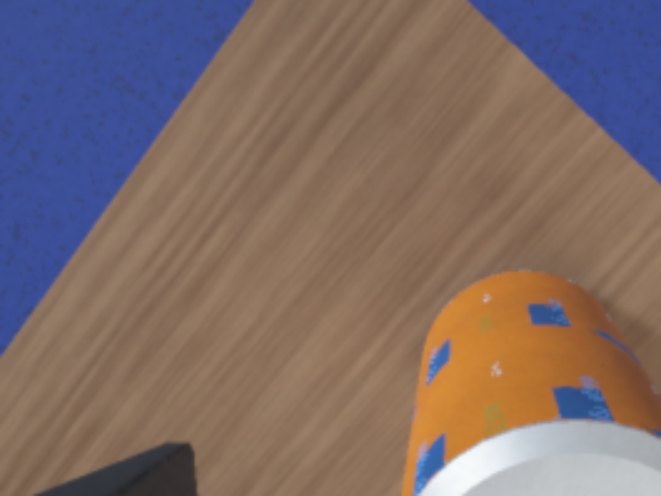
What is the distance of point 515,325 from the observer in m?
0.176

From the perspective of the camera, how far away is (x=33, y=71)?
0.248 m

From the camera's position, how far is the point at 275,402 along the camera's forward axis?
25.7cm

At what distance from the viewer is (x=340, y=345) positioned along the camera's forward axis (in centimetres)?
24.9
